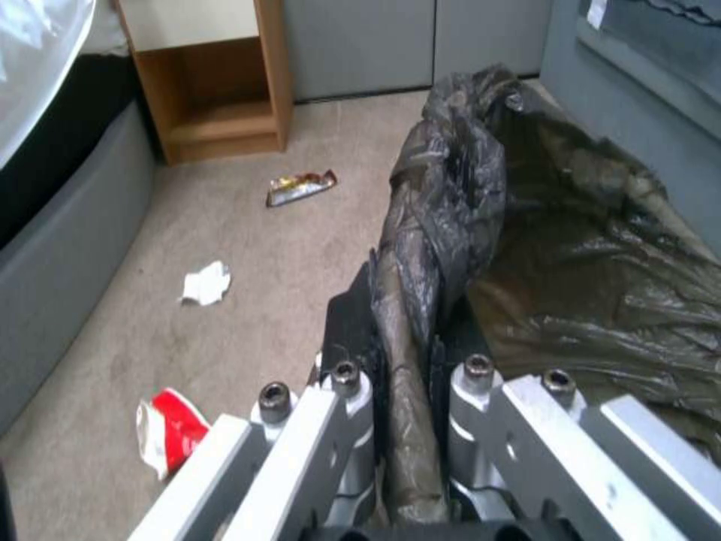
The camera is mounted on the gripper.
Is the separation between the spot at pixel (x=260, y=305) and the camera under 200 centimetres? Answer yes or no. Yes.
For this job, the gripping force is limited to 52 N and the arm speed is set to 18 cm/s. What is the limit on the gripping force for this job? The gripping force is limited to 52 N.
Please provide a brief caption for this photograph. Robot gripper holding dark plastic in a littered room
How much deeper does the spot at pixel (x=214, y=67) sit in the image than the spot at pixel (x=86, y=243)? Around 54.3 centimetres, I think.
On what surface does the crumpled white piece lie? On the beige carpet
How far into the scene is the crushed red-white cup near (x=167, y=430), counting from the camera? The camera is 55.4 centimetres from the crushed red-white cup near (x=167, y=430).
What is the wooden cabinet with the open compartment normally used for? It is normally used for storing or holding household items.
